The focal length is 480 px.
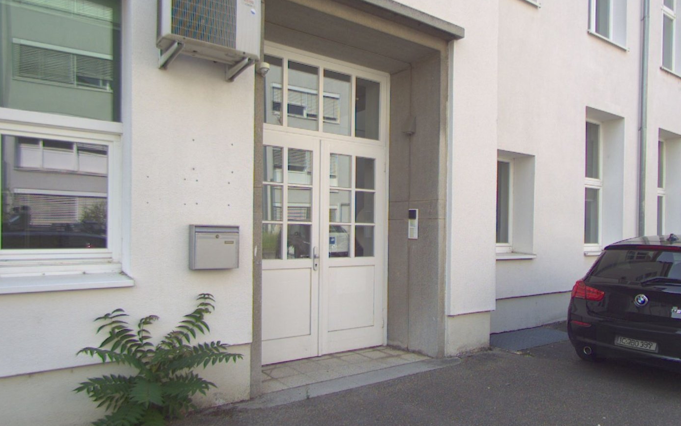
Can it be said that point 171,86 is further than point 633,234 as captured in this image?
No

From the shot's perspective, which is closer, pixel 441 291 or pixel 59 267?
pixel 59 267

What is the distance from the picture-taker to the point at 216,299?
3.79 meters

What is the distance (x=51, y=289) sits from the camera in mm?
3185

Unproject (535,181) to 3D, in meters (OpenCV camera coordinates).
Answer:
(2.97, -0.46, 7.30)

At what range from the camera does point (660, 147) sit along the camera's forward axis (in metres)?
10.8

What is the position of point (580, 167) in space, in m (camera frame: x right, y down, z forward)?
(4.39, -0.79, 8.78)

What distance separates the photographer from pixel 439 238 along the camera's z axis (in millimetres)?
5416

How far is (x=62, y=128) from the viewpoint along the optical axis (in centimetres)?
356

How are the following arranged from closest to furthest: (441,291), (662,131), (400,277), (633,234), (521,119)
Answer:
(441,291) < (400,277) < (521,119) < (633,234) < (662,131)

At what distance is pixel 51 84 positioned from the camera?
3522 millimetres

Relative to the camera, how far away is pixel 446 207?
5.35 m

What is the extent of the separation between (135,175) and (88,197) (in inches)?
19.2

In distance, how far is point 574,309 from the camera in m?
4.94

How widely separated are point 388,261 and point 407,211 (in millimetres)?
712

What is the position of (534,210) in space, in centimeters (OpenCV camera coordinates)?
(295, -4, 728)

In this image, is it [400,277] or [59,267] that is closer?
[59,267]

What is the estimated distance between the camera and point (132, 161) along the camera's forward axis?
11.5ft

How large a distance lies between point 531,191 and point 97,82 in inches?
234

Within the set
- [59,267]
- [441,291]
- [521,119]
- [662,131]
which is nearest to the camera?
[59,267]

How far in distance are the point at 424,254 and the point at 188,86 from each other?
119 inches

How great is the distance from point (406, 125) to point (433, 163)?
601 millimetres

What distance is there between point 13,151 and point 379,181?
12.1 feet
